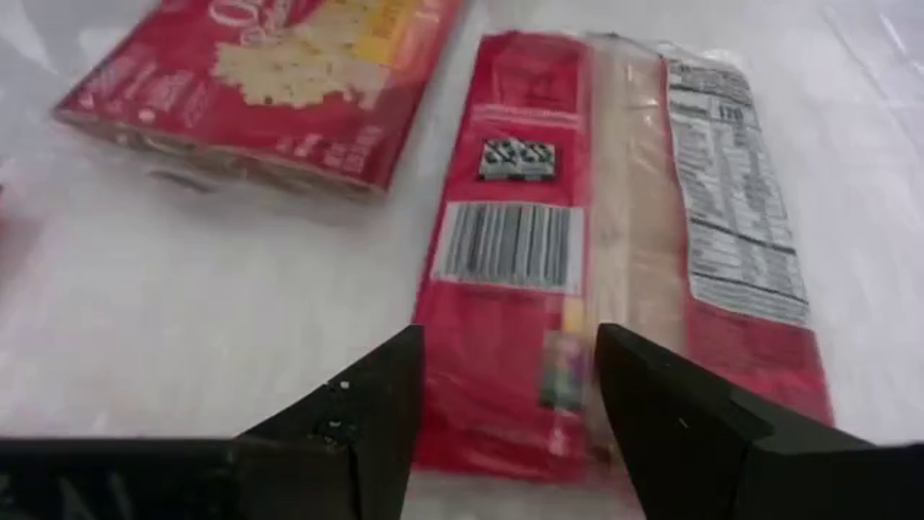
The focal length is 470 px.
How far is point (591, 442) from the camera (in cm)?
9.7
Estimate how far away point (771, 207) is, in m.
0.14
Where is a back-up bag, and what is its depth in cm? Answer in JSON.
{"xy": [498, 412], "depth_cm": 9.8}
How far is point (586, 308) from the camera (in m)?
0.11
